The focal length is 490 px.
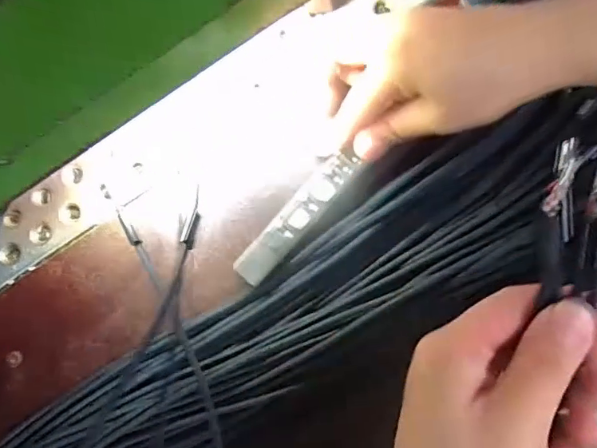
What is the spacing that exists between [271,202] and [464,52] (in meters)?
0.145

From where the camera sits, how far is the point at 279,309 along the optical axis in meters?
0.297

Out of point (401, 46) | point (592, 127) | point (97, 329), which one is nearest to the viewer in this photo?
point (401, 46)

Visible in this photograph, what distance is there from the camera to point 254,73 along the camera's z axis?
0.322 metres

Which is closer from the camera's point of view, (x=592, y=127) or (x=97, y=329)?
(x=592, y=127)

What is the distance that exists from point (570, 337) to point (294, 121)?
21.5 cm

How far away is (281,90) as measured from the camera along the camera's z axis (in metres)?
0.328

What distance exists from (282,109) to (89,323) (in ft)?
0.617

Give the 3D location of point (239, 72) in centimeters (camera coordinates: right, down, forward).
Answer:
(-3.9, -10.0, 32.0)

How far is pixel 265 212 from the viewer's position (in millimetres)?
314

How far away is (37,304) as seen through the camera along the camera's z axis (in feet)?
1.051

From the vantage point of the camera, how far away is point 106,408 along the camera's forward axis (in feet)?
0.941

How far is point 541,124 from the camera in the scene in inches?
11.49

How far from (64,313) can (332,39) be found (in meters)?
0.250

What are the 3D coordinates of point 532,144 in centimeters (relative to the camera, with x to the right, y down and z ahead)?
(13.8, -4.7, 28.8)

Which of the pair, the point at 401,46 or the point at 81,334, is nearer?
the point at 401,46

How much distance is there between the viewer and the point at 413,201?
0.983 ft

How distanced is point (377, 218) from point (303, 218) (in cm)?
4.6

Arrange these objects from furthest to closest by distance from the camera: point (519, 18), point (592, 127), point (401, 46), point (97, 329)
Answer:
point (97, 329), point (592, 127), point (401, 46), point (519, 18)

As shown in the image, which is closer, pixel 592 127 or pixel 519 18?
pixel 519 18

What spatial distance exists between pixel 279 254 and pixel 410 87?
0.119 m

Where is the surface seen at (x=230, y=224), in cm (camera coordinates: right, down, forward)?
(-4.3, 0.0, 31.2)

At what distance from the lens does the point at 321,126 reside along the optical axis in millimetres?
334
